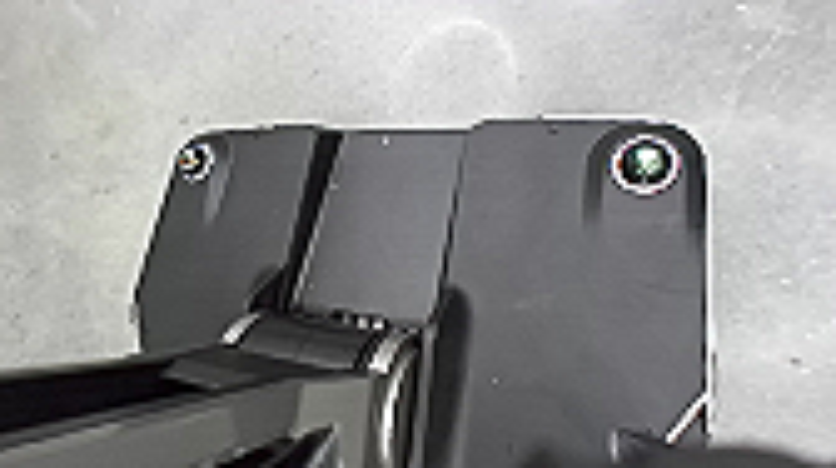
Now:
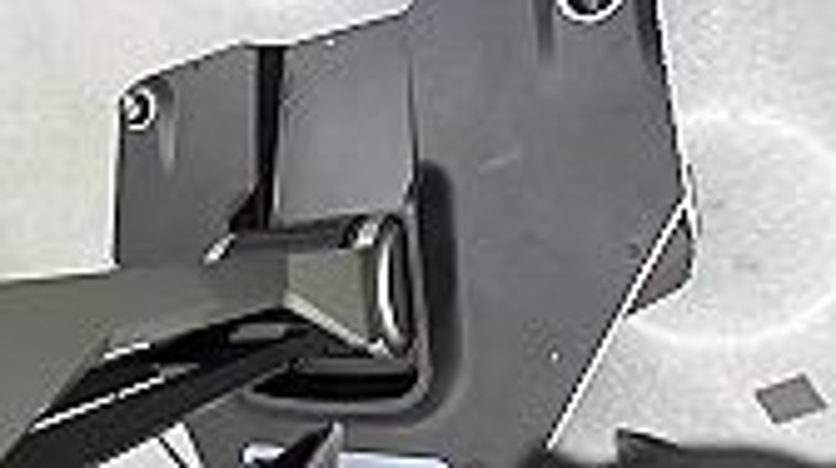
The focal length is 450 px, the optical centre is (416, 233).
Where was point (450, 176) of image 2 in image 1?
[473, 306]
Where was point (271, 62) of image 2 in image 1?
[328, 145]
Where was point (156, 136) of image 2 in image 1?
[205, 191]
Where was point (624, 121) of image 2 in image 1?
[656, 297]
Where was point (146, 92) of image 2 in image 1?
[206, 148]
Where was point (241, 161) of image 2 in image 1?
[278, 236]
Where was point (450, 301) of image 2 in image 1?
[449, 436]
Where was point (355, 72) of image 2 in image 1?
[405, 174]
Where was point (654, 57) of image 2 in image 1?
[697, 242]
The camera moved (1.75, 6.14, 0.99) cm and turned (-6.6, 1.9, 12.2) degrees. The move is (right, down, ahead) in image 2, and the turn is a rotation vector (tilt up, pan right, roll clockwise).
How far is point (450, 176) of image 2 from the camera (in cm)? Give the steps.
In image 1: (473, 306)
Lens distortion: small
With the camera's turn undone = (473, 306) rotated by (6.6, -1.9, -12.2) degrees = (466, 242)
Disparity in y = 242 - 176 = 66 px
Pixels from centre = 242 - 233 = 9 px
Depth = (focal length × move down - pixels from centre × move ahead) / disparity = (450 × 6.14 - 9 × 0.99) / 66 = (2763 - 8.91) / 66 = 2754.09 / 66 = 41.7 cm
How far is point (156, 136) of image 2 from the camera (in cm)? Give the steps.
In image 1: (205, 191)
Lens distortion: small
With the camera's turn undone = (205, 191) rotated by (6.6, -1.9, -12.2) degrees = (174, 186)
Disparity in y = 186 - 136 = 50 px
Pixels from centre = 186 - 233 = -47 px
Depth = (focal length × move down - pixels from centre × move ahead) / disparity = (450 × 6.14 - (-47) × 0.99) / 50 = (2763 - (-46.53)) / 50 = 2809.53 / 50 = 56.2 cm
